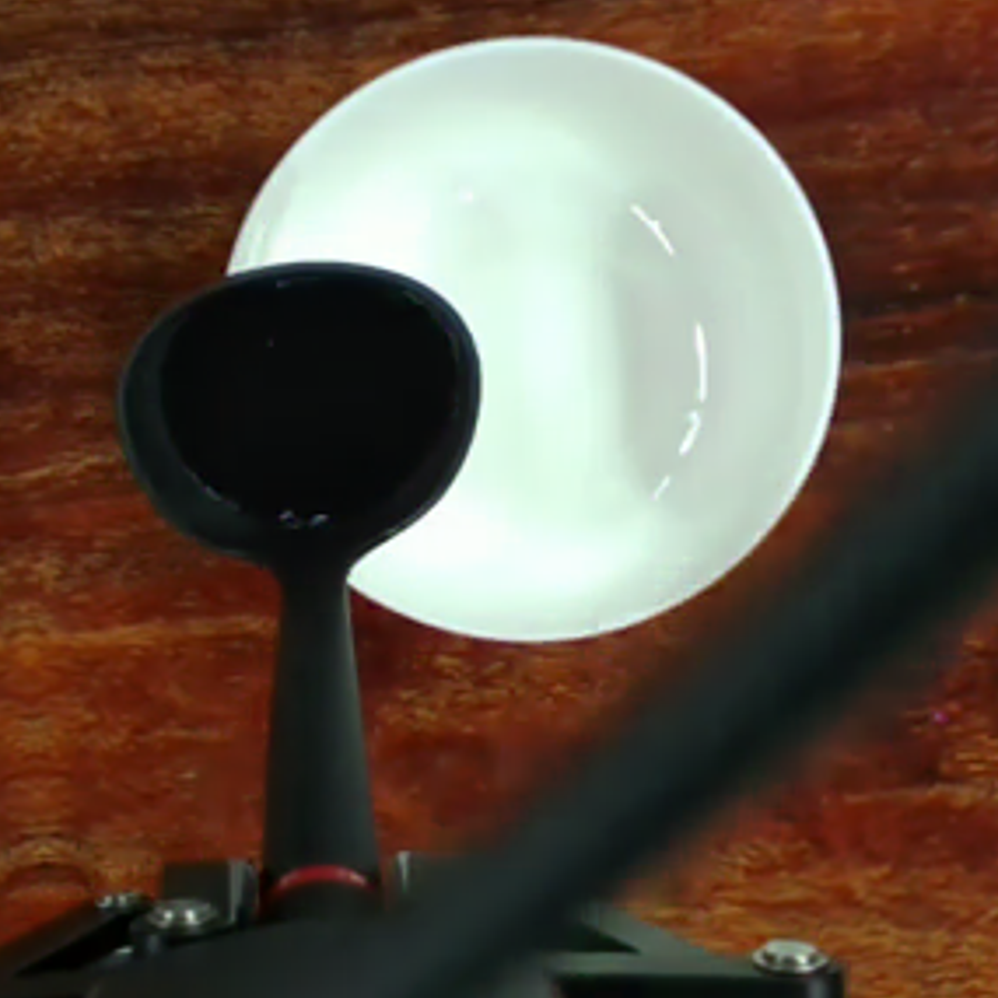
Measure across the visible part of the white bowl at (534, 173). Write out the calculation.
True span ≈ 18.0 cm
Opposite edges: (449, 51), (665, 606)
Apparent span = √((665 − 449)² + (606 − 51)²) = 596 px
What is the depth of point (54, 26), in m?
0.58
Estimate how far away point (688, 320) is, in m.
0.53
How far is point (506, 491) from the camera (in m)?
0.55
